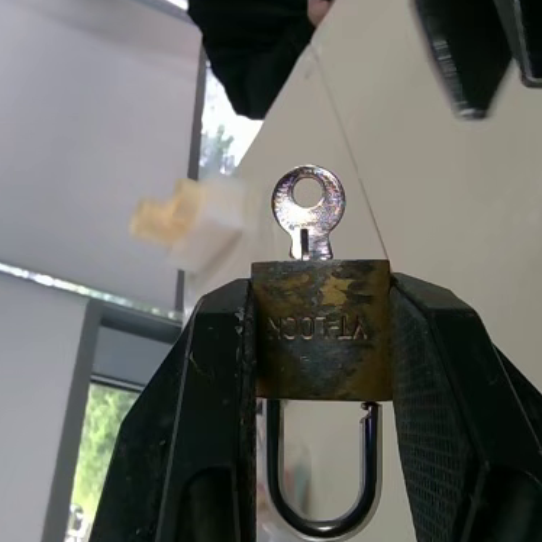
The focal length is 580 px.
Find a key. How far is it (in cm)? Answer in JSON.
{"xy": [309, 209], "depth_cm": 11.0}
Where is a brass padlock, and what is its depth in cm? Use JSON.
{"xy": [318, 328], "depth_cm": 9.4}
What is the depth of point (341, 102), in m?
0.562
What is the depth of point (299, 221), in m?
0.109
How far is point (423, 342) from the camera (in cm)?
7.4
